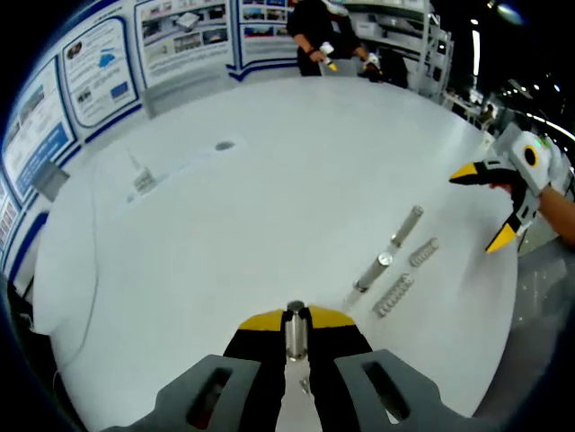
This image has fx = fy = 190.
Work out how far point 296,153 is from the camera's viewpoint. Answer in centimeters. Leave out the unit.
31.6
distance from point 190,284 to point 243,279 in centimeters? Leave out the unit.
5.9
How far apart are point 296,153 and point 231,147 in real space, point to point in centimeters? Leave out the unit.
13.0
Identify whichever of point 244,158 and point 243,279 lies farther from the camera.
point 244,158
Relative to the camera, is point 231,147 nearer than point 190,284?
No
